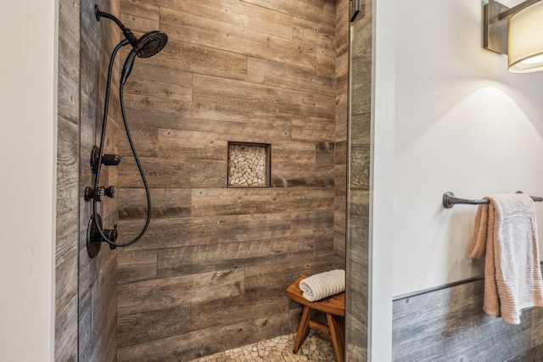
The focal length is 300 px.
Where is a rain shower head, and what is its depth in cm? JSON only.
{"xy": [141, 43], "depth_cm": 132.7}
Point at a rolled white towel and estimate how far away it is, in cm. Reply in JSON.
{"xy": [323, 285], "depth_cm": 197.2}
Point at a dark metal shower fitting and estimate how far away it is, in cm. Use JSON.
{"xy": [97, 237], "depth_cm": 124.4}
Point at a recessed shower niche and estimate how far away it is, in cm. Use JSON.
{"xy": [249, 164], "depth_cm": 214.8}
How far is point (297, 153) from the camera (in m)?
2.26
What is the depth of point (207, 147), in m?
1.97
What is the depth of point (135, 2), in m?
1.77
